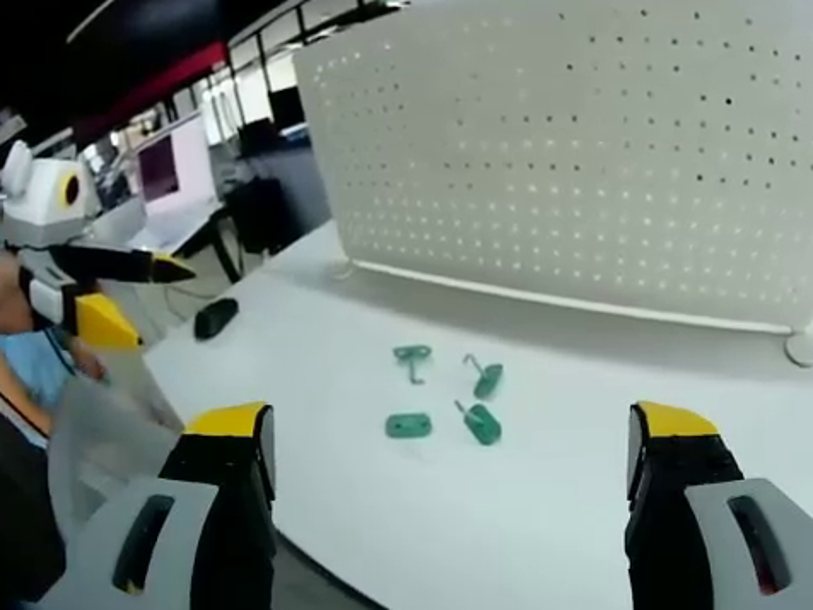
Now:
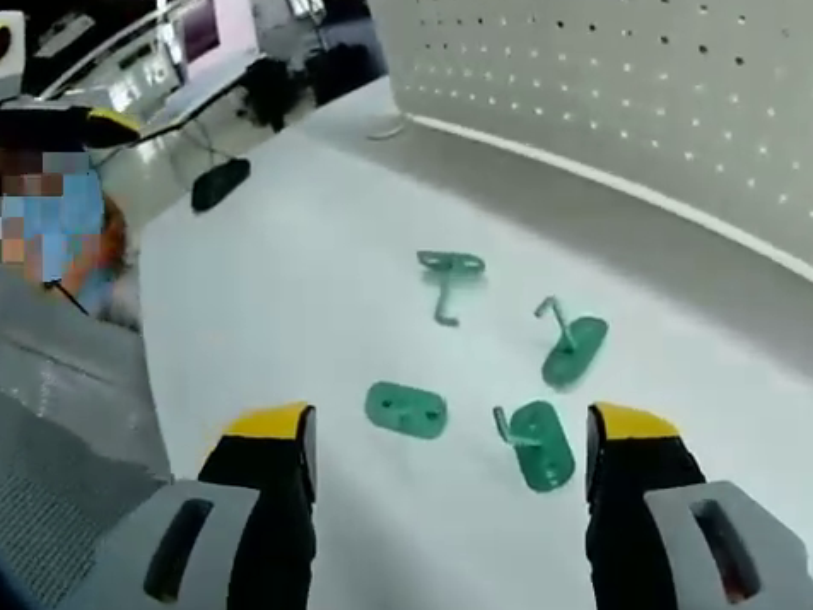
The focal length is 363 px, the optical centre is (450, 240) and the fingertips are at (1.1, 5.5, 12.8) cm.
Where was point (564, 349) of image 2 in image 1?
[483, 381]
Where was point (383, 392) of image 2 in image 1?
[394, 419]
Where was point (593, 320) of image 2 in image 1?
[497, 365]
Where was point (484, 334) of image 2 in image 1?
[440, 384]
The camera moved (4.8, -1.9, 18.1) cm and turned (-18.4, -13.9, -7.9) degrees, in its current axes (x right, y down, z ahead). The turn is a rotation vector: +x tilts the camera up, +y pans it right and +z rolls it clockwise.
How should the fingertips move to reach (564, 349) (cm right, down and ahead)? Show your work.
Match in image 1: (483, 381)
Lens distortion: too large to triangulate
Depth by eye: about 17.6 cm
Right of the camera: about 5.9 cm
Down from the camera: about 5.7 cm
Offset = (right, down, depth) - fingertips = (5.9, 5.7, 17.6) - (1.1, 5.5, 12.8) = (4.8, 0.2, 4.8) cm
Between the fingers? no
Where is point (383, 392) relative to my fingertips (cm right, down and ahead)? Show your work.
Match in image 1: (394, 419)
Lens distortion: too large to triangulate
Depth by eye: about 17.6 cm
Right of the camera: about -3.5 cm
Down from the camera: about 8.0 cm
Offset = (right, down, depth) - fingertips = (-3.5, 8.0, 17.6) - (1.1, 5.5, 12.8) = (-4.6, 2.5, 4.8) cm
Between the fingers? no
